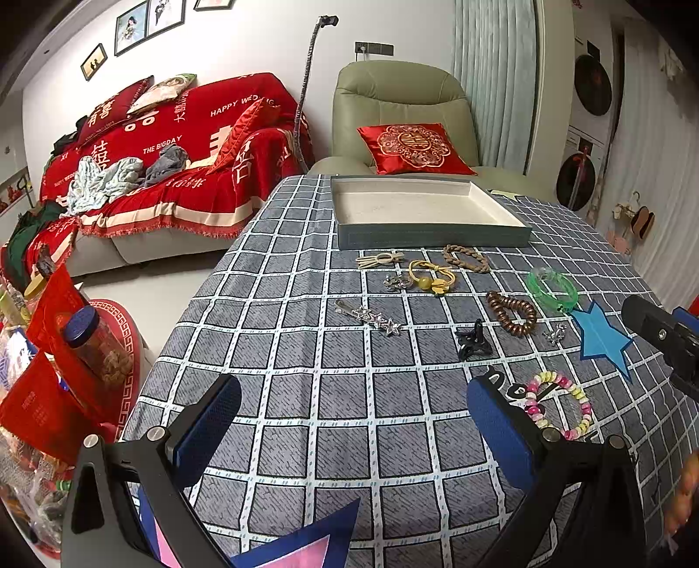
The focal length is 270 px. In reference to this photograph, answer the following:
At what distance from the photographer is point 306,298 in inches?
10.23

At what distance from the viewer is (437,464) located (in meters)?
0.142

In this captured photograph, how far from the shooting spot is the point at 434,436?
157mm

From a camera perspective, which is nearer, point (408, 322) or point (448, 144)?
point (408, 322)

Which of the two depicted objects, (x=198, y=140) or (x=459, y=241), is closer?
(x=459, y=241)

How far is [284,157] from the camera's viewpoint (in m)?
0.861

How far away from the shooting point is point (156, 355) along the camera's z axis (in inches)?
32.60

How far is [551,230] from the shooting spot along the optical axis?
0.416 m

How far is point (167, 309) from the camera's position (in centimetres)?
100.5

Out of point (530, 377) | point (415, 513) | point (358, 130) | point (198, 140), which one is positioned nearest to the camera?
point (415, 513)

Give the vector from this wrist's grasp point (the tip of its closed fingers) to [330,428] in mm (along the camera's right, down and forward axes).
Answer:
(-15, 51, 34)

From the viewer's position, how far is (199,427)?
0.069 m

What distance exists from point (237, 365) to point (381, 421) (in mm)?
122

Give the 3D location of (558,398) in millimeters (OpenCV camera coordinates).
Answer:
(173, 84, 166)

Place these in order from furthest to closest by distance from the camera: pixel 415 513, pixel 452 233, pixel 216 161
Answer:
pixel 216 161 → pixel 452 233 → pixel 415 513

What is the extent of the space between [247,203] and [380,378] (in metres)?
0.922

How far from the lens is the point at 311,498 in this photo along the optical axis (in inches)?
5.00

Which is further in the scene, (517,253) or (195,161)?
(195,161)

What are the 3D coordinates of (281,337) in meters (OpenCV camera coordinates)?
(-0.061, 0.033, 0.225)

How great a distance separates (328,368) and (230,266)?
18.3 cm

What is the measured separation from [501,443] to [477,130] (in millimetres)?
1651

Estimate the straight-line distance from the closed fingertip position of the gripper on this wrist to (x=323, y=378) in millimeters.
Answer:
71

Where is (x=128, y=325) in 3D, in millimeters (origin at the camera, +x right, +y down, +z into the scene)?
(-530, 62, 472)

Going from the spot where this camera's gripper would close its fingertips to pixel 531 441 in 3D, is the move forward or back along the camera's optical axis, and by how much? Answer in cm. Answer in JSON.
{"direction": "back", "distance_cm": 7.2}

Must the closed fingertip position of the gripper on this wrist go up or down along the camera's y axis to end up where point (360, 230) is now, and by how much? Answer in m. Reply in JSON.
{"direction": "up", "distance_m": 0.114}

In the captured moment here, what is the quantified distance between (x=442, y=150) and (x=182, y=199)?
3.587 feet

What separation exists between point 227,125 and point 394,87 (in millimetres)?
947
